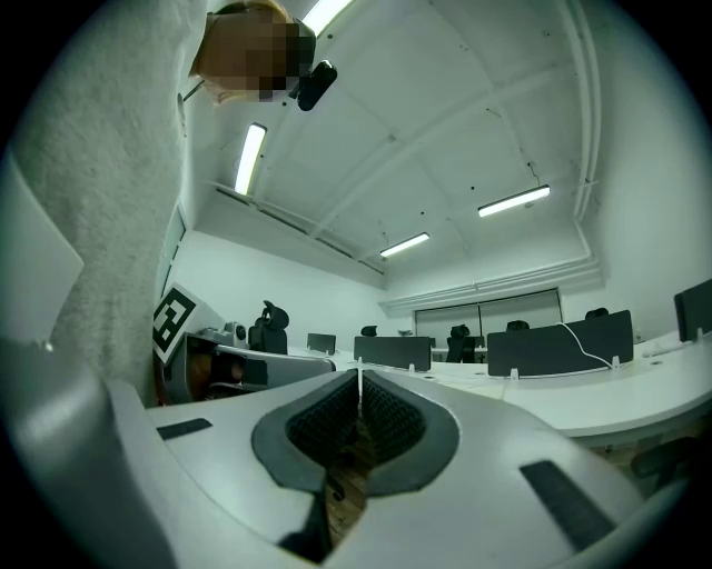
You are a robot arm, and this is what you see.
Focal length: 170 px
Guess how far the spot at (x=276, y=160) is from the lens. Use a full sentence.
The camera sees the spot at (x=276, y=160) at a depth of 2.178 metres.
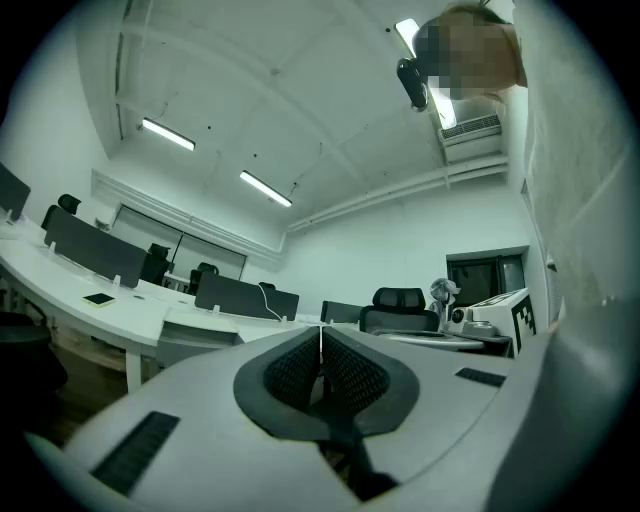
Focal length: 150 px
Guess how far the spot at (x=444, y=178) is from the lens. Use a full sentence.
The camera sees the spot at (x=444, y=178) at a depth of 1.732 metres.
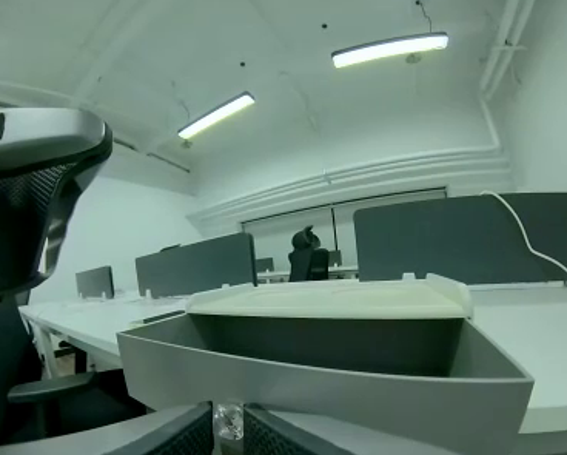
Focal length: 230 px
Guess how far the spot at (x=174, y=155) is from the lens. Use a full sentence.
The camera sees the spot at (x=174, y=155) at a depth of 4.458 metres.
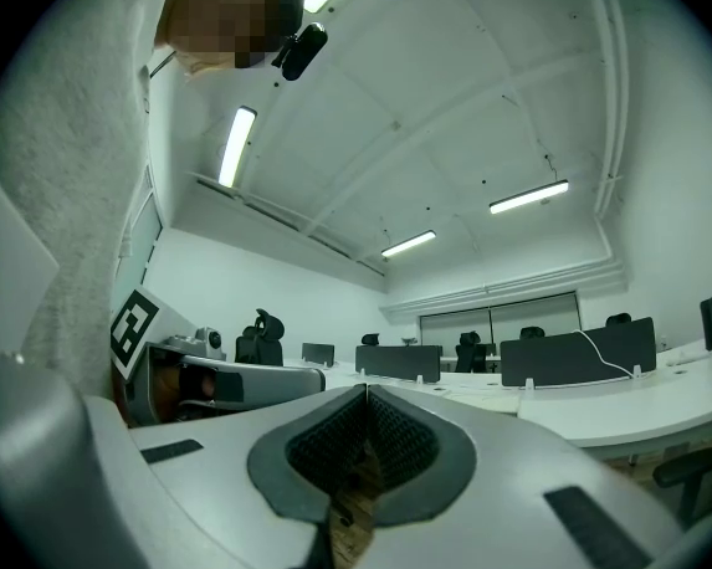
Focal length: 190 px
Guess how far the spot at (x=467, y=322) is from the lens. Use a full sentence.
The camera sees the spot at (x=467, y=322) at a depth of 3.921 metres.
